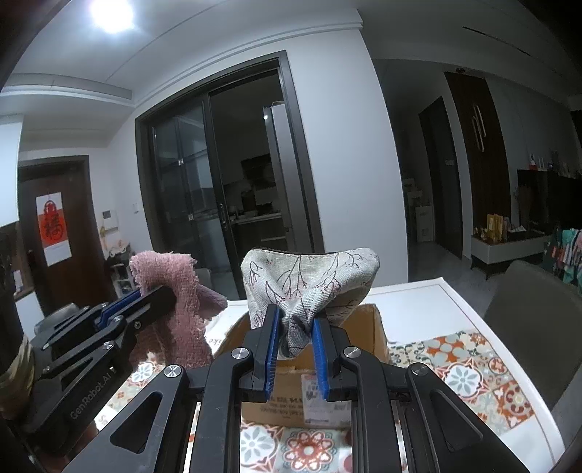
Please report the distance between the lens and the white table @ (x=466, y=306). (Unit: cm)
46 centimetres
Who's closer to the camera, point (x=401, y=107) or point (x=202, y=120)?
point (x=202, y=120)
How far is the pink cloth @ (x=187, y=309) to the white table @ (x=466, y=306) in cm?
63 centimetres
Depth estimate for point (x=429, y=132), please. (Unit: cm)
252 centimetres
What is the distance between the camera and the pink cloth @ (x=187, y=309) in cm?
14 centimetres
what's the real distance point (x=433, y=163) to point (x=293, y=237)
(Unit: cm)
262 centimetres
